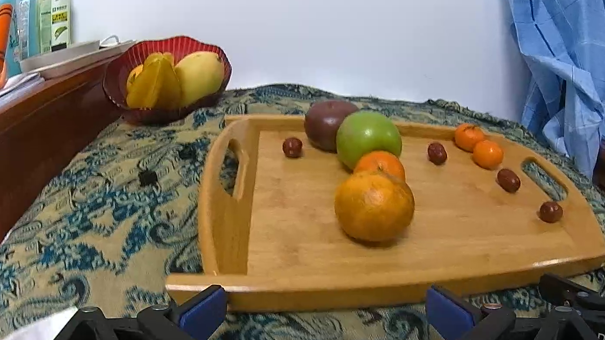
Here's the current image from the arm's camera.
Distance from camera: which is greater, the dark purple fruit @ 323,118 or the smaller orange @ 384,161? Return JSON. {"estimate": "dark purple fruit"}
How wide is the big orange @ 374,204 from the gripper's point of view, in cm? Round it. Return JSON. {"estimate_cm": 5}
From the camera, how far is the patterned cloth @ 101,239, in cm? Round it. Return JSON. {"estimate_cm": 21}
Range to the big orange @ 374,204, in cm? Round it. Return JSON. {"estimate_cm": 19}
